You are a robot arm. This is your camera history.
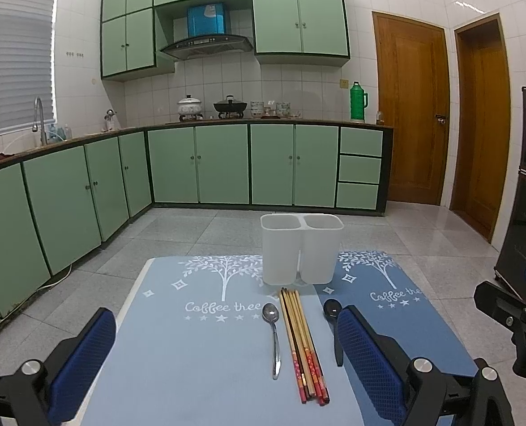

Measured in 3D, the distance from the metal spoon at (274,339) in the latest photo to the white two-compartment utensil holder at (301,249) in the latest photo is 180 mm.
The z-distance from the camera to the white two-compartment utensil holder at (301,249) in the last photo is 504 mm.
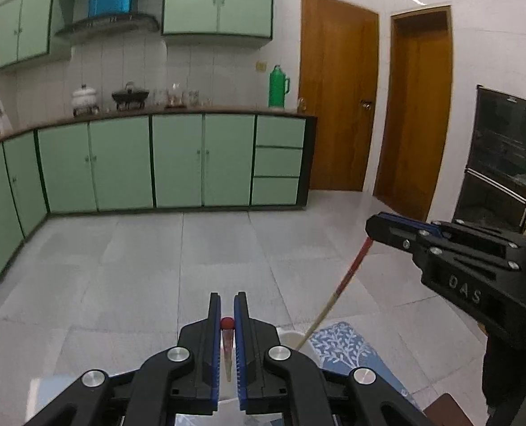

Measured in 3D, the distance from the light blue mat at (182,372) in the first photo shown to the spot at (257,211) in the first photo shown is 2090 mm.
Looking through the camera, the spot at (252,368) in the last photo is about 72 mm away.
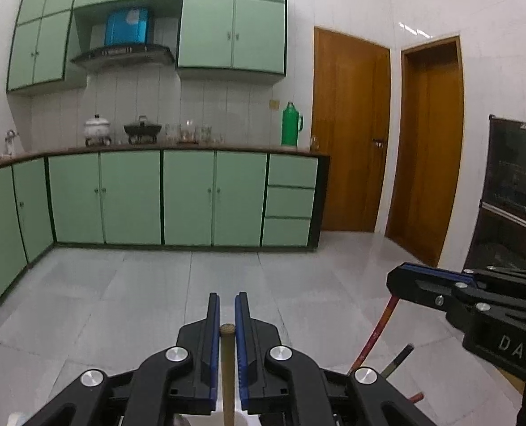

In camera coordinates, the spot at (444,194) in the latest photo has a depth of 2046 mm.
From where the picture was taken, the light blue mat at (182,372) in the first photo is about 315 mm away.
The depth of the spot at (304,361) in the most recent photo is 72 mm.
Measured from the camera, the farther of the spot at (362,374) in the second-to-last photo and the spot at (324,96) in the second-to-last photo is the spot at (324,96) in the second-to-last photo.
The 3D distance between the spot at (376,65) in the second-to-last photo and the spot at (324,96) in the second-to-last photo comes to 750 mm.
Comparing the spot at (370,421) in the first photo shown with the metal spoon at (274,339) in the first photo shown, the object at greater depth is the metal spoon at (274,339) in the first photo shown.
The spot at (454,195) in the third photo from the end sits 2525 mm from the camera.
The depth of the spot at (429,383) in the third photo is 891 mm.
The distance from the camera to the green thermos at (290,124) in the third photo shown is 1928 mm.
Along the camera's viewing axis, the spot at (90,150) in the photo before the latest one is 1671 mm out.
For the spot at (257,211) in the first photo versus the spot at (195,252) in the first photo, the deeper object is the spot at (257,211) in the first photo.
